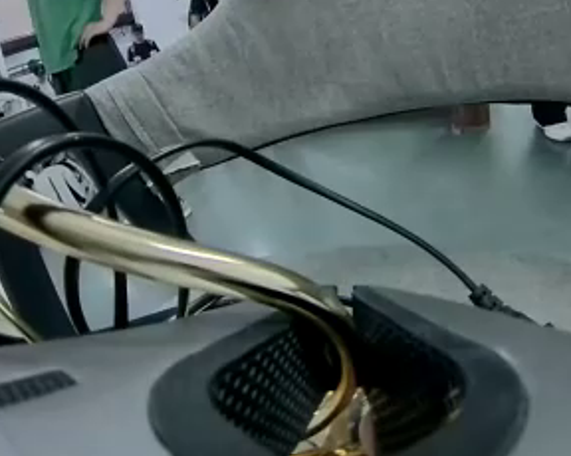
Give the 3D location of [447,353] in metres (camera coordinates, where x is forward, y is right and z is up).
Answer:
(0.068, 0.038, -0.033)

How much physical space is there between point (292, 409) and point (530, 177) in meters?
1.191

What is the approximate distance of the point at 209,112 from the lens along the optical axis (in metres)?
0.275

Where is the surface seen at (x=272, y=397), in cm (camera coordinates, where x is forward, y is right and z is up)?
(9.1, -0.5, -5.1)

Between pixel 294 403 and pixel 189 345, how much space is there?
44 mm

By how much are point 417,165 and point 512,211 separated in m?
0.528

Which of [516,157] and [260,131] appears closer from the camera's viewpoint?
[260,131]

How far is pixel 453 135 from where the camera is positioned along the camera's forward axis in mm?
1350

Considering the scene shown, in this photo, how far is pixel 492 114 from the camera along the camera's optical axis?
1.366 metres

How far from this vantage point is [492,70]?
18.8cm

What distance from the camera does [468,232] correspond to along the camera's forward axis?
82.1cm

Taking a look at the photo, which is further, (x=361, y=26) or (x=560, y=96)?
(x=361, y=26)

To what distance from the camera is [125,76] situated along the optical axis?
0.782 feet

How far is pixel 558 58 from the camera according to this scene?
0.142 metres

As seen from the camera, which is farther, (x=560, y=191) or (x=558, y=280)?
(x=560, y=191)

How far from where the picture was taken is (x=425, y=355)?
76 millimetres

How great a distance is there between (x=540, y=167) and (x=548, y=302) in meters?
1.117
